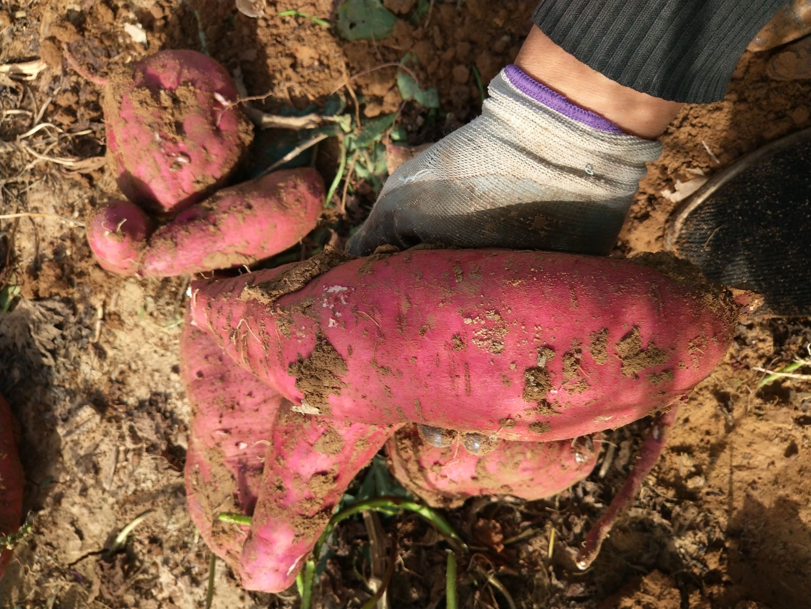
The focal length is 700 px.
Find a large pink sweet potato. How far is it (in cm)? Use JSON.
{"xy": [475, 339], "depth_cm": 31.5}
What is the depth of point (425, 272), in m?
0.330
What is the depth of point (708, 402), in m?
0.440
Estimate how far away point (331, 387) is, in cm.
34.3
